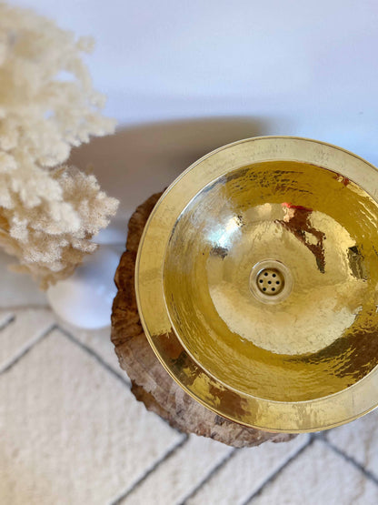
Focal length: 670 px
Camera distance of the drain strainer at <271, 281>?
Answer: Approx. 93.8 cm.
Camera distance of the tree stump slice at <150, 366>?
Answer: Approx. 95.6 cm.
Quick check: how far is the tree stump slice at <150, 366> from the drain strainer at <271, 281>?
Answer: Approx. 20.9 cm.
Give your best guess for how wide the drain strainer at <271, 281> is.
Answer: Approx. 6.2 cm.
